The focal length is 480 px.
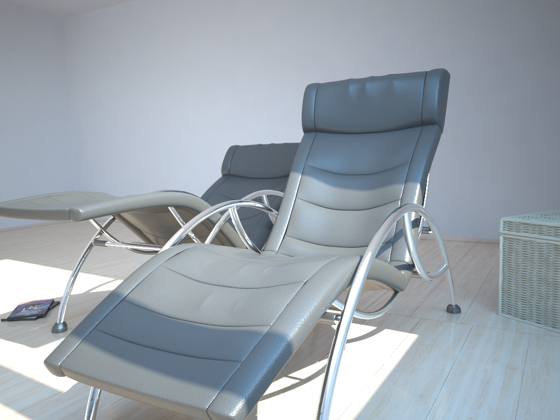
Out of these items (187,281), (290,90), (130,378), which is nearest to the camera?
(130,378)

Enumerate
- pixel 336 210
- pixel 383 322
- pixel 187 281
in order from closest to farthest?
1. pixel 187 281
2. pixel 336 210
3. pixel 383 322

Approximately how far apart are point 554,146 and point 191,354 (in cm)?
399

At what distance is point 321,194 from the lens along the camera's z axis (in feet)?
7.65

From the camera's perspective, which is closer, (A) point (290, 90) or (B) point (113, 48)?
(A) point (290, 90)

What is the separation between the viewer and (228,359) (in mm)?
1117

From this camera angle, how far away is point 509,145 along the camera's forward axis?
4291mm

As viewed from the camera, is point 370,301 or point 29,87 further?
point 29,87

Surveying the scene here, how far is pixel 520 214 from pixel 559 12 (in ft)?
5.57

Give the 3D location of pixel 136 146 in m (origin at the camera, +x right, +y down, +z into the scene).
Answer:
(-1.95, -0.86, 6.58)

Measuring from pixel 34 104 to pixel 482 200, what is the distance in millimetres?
5845

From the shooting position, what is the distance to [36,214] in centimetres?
191

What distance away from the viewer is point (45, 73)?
679 centimetres

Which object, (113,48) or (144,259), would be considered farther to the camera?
(113,48)

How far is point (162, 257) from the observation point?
163 cm

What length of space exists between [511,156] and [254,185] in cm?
243

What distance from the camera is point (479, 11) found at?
4.29 m

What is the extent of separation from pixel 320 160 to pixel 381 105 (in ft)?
1.31

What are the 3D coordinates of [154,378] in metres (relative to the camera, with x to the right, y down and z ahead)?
(-0.29, 0.39, 1.13)

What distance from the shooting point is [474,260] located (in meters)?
3.79

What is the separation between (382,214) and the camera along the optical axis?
2111mm

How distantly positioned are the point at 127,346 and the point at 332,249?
111 cm

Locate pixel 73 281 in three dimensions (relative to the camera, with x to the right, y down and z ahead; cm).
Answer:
(-108, 37, 254)
